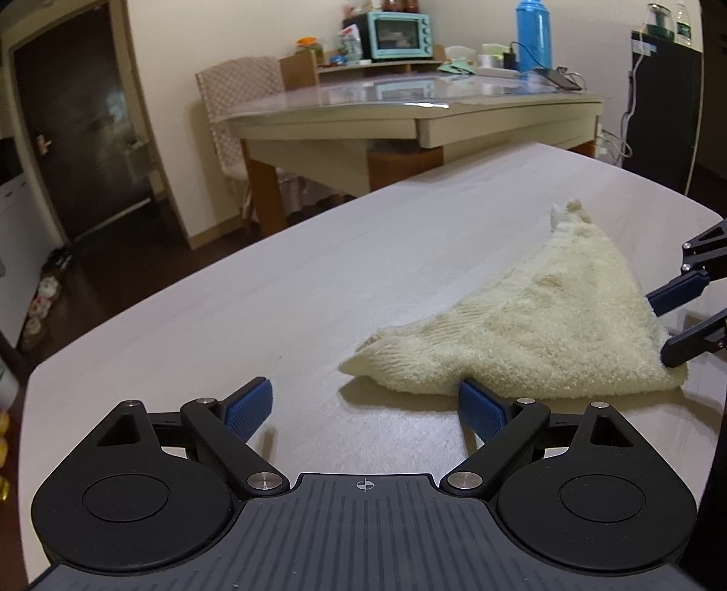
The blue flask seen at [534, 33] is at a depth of 75.3 cm.
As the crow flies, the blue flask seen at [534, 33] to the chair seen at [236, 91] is 127.5 cm.
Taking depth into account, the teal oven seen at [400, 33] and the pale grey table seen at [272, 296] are 192.1 cm apart.
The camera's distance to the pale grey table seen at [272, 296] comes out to 24.5 cm.
